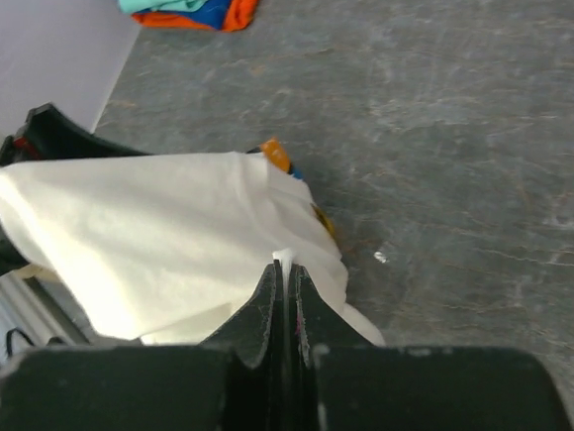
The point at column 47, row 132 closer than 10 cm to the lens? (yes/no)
no
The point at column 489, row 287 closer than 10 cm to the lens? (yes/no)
no
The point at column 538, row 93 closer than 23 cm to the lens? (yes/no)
no
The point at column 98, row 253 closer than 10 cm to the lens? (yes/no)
no
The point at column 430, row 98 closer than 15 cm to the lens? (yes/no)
no
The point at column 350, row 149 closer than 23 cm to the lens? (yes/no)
no
